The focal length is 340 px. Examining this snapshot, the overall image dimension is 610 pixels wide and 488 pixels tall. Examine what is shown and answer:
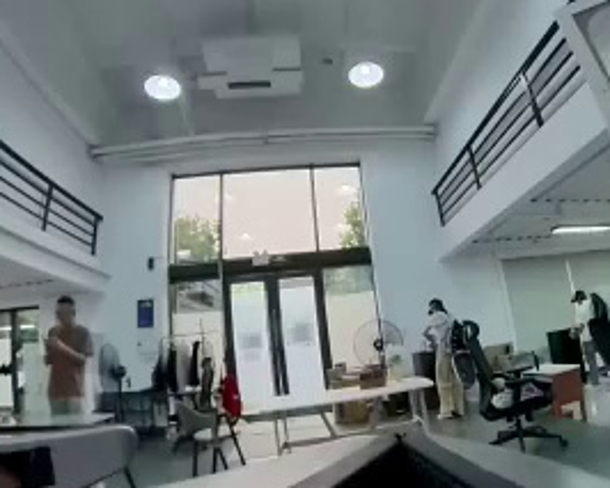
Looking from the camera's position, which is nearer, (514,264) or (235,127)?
(514,264)

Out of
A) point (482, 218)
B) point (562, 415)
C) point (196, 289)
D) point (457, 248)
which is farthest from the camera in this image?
point (196, 289)

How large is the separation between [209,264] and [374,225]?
275.3 cm

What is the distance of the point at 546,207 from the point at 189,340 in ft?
18.05

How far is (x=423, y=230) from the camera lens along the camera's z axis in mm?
5556

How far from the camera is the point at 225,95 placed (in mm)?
5281

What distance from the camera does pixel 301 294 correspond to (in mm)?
5552

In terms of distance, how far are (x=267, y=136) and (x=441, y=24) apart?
322.5 centimetres

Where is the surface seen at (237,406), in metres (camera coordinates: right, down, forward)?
(-0.986, 2.164, 4.546)

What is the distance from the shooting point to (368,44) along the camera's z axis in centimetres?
475.1

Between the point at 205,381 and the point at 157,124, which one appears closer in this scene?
the point at 205,381

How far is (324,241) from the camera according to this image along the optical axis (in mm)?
5789

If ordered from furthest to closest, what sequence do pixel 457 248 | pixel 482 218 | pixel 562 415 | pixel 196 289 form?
1. pixel 196 289
2. pixel 457 248
3. pixel 482 218
4. pixel 562 415

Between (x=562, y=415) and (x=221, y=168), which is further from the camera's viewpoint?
(x=221, y=168)

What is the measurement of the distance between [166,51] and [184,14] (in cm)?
64.2

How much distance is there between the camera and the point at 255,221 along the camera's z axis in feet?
19.63

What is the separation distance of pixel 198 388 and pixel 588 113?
5363 mm

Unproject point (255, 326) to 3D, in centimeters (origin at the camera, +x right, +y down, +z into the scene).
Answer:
(-78.9, 126.9, 545.6)

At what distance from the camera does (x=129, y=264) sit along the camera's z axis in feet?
18.69

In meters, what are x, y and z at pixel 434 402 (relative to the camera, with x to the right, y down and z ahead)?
(1.396, 1.810, 3.492)

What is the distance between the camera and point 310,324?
5.40 meters

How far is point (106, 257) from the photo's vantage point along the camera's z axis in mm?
5749

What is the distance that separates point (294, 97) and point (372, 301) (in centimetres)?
356.9
